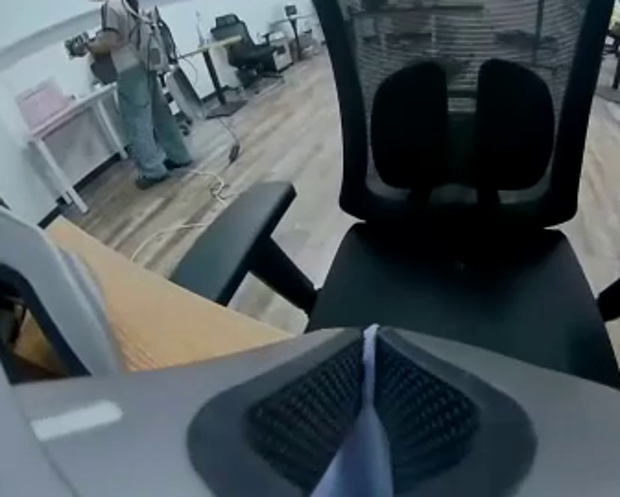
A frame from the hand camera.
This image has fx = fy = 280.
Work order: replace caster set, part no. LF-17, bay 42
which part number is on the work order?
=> The part number is LF-17.
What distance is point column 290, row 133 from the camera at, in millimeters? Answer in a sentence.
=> The depth of point column 290, row 133 is 2240 mm.
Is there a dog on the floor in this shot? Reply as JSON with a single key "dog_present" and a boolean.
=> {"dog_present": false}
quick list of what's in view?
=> Office chairs, a person standing, tables, cables, wood-look floor, gripper
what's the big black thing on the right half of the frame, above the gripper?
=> An office chair with a mesh back
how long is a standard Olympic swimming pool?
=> 50 metres
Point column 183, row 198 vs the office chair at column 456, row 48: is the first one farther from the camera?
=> yes
